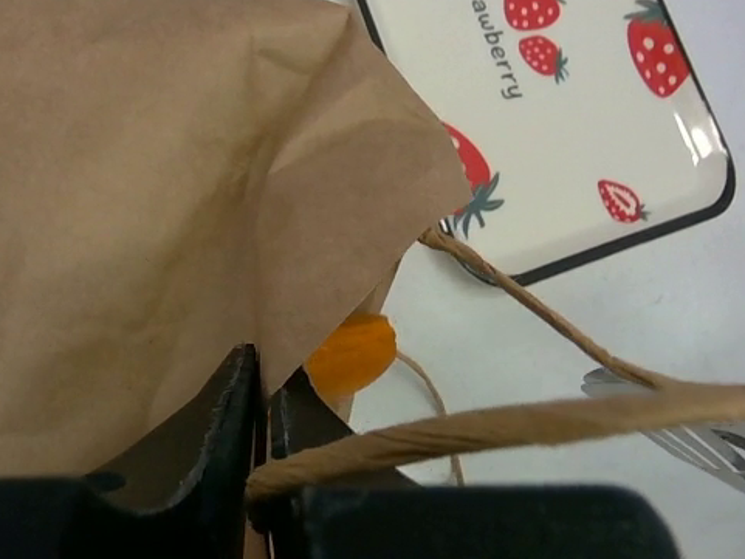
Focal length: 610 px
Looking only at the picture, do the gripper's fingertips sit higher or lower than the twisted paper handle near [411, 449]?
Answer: The gripper's fingertips are higher in the picture.
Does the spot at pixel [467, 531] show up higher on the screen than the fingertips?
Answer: No.
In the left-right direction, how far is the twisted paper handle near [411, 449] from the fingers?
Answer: It's 2.2 centimeters right.
